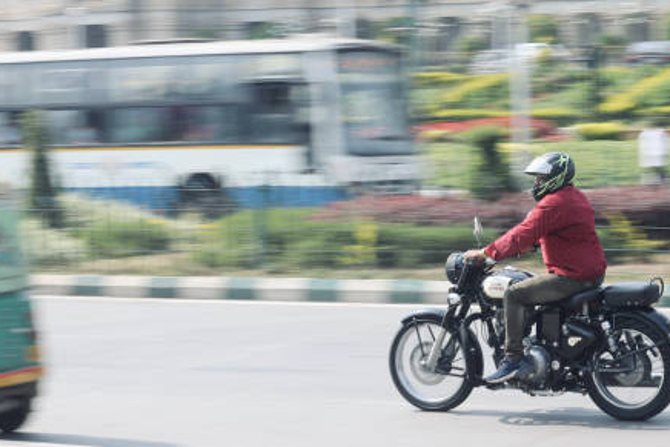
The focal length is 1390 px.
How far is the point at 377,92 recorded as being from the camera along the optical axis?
2459 cm

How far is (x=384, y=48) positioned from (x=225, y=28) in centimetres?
2974

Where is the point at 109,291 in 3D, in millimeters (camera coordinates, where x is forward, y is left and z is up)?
(17069, 2767, -831)

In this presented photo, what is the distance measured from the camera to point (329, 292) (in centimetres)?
1570

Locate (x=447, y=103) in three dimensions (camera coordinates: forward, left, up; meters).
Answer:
(46.33, -3.76, 3.99)

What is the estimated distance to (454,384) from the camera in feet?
29.4

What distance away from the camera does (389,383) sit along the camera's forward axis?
10385 mm

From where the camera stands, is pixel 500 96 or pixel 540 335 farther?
pixel 500 96

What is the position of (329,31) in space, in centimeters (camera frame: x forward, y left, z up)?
(5592, 22, 771)

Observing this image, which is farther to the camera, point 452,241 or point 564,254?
point 452,241

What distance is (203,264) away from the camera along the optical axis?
58.8 ft

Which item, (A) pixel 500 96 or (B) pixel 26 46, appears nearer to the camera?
(A) pixel 500 96

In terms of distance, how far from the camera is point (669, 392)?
8.26 m

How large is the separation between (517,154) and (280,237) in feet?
51.7

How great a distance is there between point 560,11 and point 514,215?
47114 mm

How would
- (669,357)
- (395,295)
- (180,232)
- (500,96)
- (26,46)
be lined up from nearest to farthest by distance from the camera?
1. (669,357)
2. (395,295)
3. (180,232)
4. (500,96)
5. (26,46)

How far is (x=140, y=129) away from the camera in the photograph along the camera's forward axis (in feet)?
82.8

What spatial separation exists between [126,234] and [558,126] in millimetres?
24965

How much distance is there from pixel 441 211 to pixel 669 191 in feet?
9.10

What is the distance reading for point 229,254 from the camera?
58.4 feet

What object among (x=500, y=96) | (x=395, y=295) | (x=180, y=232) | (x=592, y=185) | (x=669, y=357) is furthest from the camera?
(x=500, y=96)

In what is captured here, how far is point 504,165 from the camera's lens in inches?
765

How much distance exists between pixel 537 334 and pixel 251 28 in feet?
154
